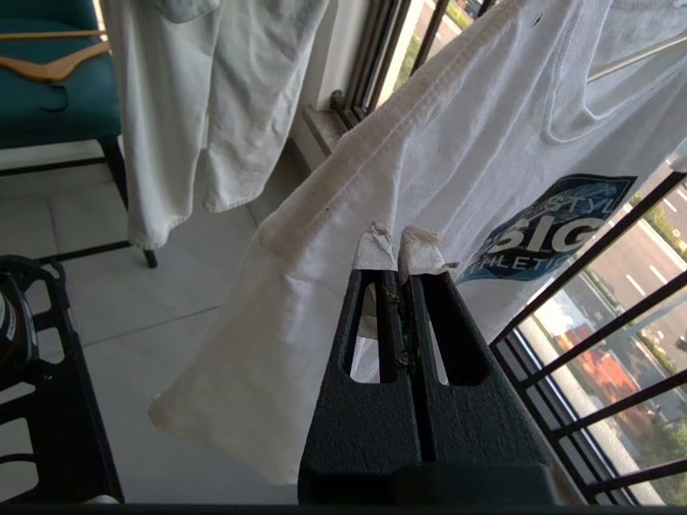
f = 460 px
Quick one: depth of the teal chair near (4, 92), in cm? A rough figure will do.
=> 78 cm
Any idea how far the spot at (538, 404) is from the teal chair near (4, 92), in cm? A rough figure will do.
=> 113 cm
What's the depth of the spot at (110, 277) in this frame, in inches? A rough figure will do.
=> 48 in
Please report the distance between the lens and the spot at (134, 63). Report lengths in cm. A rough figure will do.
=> 66 cm
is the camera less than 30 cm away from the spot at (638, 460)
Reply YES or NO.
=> NO
